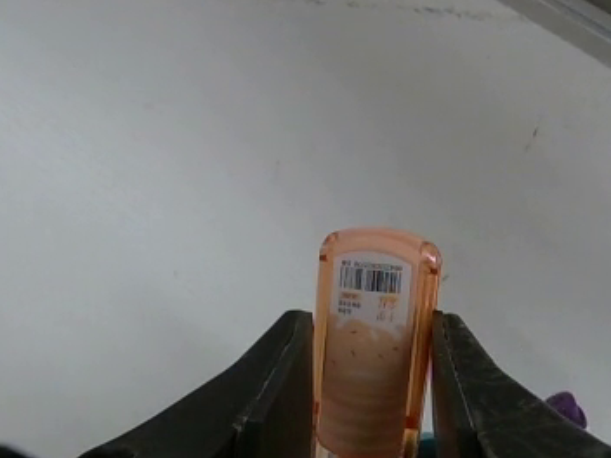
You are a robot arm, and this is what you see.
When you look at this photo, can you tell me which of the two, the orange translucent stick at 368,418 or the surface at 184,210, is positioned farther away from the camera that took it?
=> the surface at 184,210
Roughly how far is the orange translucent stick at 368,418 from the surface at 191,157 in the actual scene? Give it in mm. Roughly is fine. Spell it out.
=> two hundred forty-five millimetres
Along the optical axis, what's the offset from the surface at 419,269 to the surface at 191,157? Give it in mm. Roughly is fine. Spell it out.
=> two hundred twenty-three millimetres
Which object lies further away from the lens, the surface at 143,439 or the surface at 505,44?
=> the surface at 505,44
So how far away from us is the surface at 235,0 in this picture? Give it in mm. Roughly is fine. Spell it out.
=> four hundred five millimetres
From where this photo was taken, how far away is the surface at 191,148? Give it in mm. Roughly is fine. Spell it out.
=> three hundred sixty-two millimetres
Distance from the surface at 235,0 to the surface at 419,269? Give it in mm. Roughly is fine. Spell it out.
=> three hundred nine millimetres
